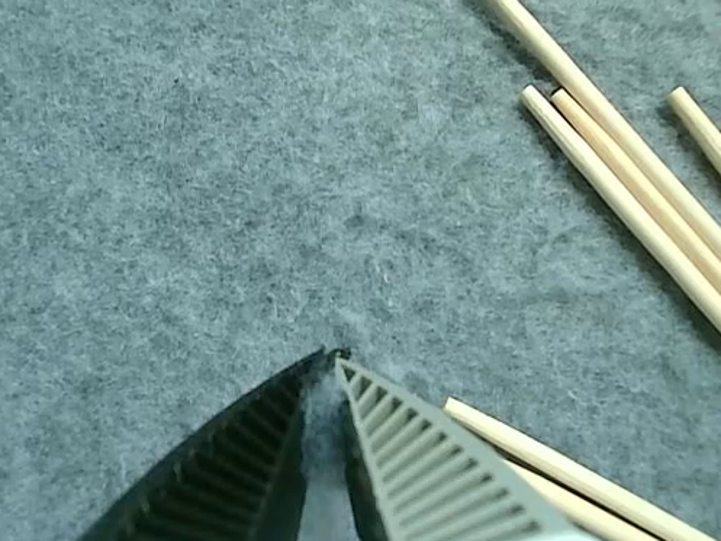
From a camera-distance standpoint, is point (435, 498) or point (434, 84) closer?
point (435, 498)

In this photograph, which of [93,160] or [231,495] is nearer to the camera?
[231,495]

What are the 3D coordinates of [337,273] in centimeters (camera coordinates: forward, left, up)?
(16.7, 0.6, -0.1)

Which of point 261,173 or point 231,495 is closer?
point 231,495

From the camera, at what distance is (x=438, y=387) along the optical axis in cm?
16.1

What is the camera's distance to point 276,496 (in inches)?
3.81

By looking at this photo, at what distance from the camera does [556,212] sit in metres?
0.166

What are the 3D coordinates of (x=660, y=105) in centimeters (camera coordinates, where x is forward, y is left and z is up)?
(16.8, -7.7, 4.2)

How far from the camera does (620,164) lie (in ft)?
0.529

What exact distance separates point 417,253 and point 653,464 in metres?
0.076

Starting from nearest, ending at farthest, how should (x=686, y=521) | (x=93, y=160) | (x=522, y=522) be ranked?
(x=522, y=522) → (x=686, y=521) → (x=93, y=160)

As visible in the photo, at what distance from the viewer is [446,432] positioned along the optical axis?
0.349ft

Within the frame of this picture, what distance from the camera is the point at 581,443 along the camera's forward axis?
15.8 centimetres

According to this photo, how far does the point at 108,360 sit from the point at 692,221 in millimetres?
149

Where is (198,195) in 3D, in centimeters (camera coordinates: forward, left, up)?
(17.2, 4.2, 2.0)

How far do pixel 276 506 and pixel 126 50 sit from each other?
0.135m

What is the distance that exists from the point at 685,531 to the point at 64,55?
19.7 cm

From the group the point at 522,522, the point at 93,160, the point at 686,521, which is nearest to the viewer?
the point at 522,522

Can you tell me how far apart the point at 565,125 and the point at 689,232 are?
0.040m

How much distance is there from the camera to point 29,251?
6.80 inches

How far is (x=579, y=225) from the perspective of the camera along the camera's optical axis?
165 mm

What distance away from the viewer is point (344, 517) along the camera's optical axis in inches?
6.21

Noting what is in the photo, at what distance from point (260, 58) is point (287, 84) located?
1.1 centimetres
